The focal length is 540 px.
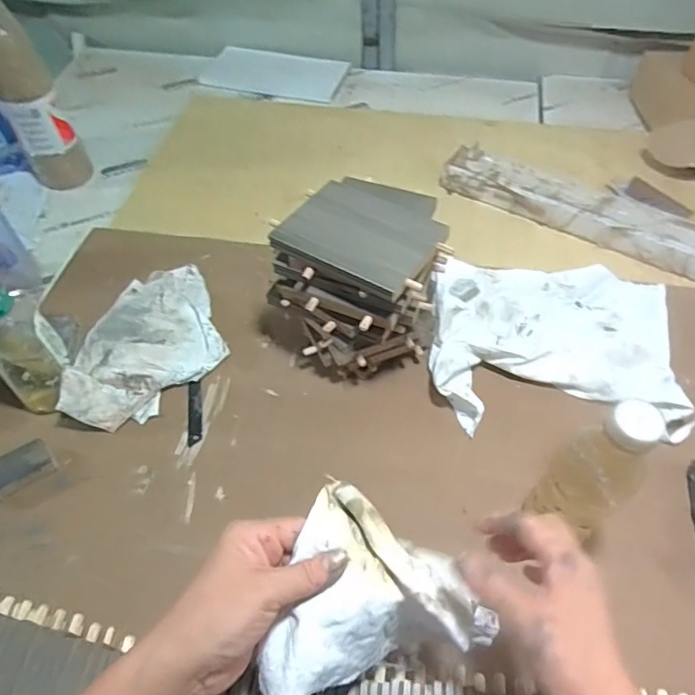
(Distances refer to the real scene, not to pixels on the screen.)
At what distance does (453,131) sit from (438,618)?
0.90m

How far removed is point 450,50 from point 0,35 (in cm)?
81.5

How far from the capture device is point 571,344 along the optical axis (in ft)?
2.19

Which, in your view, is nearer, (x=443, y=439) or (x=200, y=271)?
(x=443, y=439)

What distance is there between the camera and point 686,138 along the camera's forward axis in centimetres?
92.3

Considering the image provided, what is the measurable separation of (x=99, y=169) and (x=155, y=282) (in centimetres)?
38.1

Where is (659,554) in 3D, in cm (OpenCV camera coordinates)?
(32.0, 21.3, 51.0)

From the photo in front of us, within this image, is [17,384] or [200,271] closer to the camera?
[17,384]

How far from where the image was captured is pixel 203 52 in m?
1.26

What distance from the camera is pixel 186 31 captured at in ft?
4.32

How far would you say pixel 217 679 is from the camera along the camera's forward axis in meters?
0.29

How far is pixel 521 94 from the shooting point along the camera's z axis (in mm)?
1179

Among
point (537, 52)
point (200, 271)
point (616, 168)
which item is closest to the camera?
point (200, 271)

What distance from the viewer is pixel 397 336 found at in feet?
2.10

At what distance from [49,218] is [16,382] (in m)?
0.41

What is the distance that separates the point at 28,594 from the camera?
1.732 feet

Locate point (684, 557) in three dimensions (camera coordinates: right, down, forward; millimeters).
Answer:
(346, 215, 508)

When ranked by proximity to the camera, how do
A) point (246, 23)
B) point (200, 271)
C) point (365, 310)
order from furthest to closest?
point (246, 23), point (200, 271), point (365, 310)

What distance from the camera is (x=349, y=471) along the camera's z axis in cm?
60.0

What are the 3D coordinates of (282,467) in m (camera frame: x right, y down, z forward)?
(-0.072, 0.138, 0.601)

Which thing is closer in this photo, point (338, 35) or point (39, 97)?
point (39, 97)

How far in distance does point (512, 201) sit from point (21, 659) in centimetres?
84.0

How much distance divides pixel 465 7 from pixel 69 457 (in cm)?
111.2
